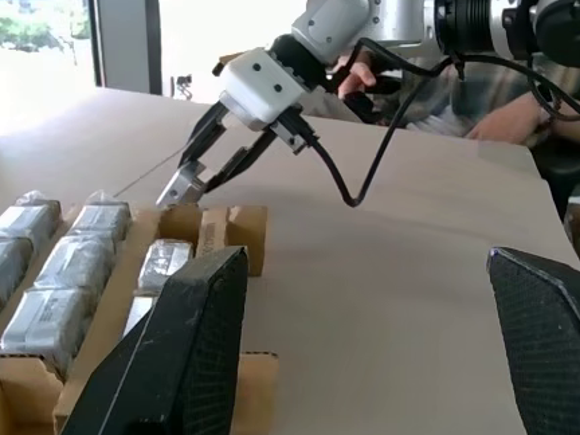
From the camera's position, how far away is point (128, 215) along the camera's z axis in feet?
1.124

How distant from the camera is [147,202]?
446 millimetres

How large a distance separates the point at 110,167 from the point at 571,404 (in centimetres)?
48.7

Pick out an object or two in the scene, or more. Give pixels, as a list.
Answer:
- tray (238, 236)

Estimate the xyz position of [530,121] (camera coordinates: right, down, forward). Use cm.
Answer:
(38.1, -15.2, 81.3)

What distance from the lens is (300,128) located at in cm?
36.1

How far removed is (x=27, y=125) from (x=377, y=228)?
15.85 inches

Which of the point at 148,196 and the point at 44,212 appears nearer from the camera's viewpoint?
the point at 44,212

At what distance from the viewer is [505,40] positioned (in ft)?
1.128

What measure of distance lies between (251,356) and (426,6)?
0.274 m

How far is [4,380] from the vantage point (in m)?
0.227

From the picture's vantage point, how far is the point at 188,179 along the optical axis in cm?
39.2

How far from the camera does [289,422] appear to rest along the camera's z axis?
0.254 meters

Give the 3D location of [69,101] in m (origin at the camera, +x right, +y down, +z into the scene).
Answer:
(-0.273, -0.144, 0.665)

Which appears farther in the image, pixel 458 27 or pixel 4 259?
pixel 458 27

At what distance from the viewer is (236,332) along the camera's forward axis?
91 millimetres

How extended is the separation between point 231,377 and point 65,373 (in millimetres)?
177
